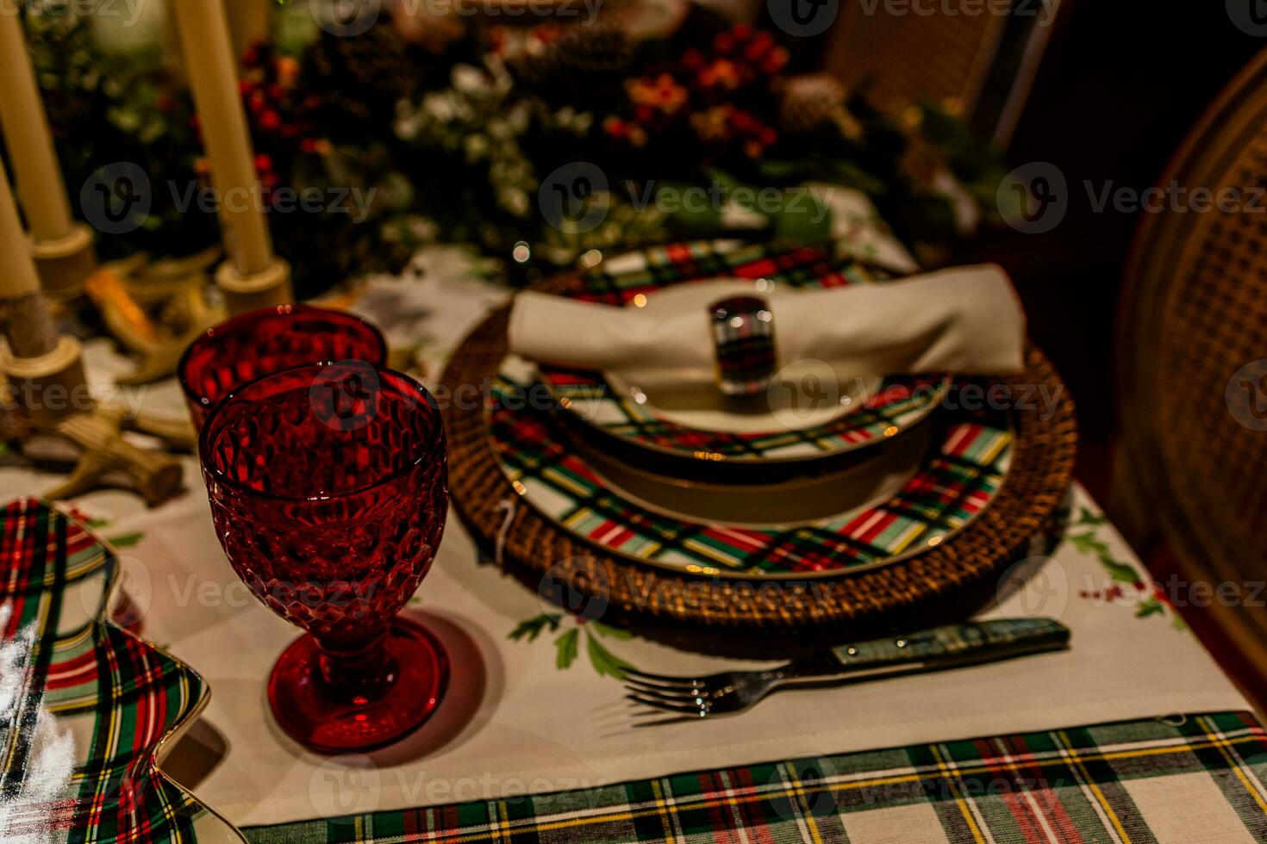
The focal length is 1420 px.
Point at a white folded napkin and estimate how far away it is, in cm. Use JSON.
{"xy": [802, 329], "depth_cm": 73.8}
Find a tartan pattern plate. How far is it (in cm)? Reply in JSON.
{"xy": [736, 544], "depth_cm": 67.1}
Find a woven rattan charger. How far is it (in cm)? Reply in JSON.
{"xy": [752, 603], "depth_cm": 63.9}
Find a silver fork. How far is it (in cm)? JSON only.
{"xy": [844, 667], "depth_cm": 64.2}
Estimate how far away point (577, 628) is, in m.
0.676
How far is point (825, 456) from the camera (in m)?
0.672
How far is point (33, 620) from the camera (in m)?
0.637
